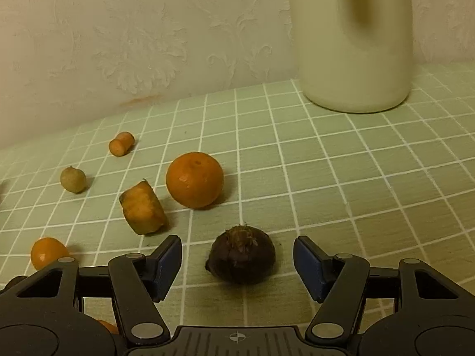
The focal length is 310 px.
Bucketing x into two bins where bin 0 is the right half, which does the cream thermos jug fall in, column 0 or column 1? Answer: column 0
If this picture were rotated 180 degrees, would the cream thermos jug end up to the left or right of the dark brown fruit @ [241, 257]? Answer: left
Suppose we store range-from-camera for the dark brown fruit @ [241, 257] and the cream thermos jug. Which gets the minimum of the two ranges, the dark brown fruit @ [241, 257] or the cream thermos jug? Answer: the dark brown fruit
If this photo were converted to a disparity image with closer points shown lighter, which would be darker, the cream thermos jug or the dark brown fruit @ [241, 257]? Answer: the cream thermos jug
